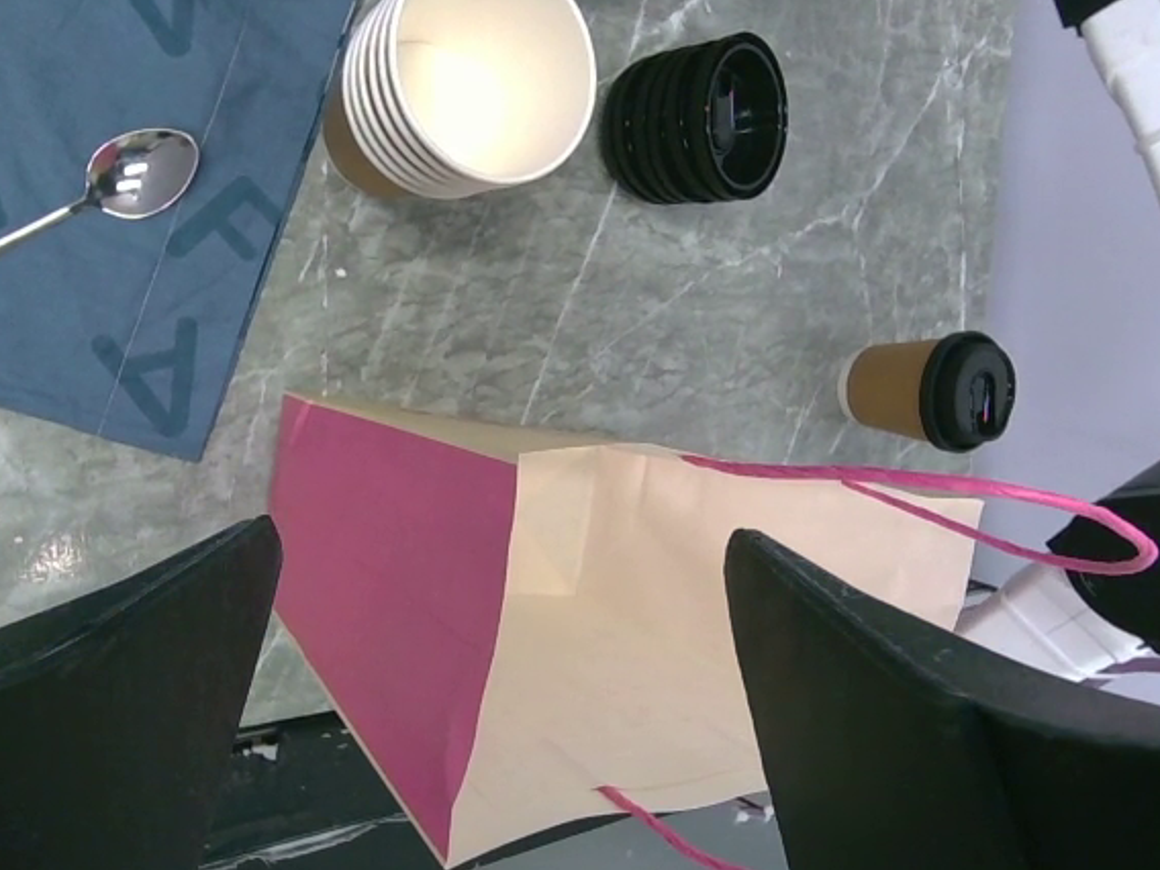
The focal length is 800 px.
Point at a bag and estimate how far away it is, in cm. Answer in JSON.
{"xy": [503, 603], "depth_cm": 20.5}
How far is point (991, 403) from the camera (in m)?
0.568
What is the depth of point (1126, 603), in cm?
32.3
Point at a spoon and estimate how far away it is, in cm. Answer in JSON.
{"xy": [139, 174], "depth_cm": 37.3}
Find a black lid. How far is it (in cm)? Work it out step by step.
Position in the image: (967, 395)
Endpoints: (969, 333), (969, 450)
Size in the image = 450 − 333 = 117 px
Real size ≈ 8.2 cm
Distance from the camera = focal length × real size / size in the image = 800 × 8.2 / 117 = 56.1 cm
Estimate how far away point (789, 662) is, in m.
0.112
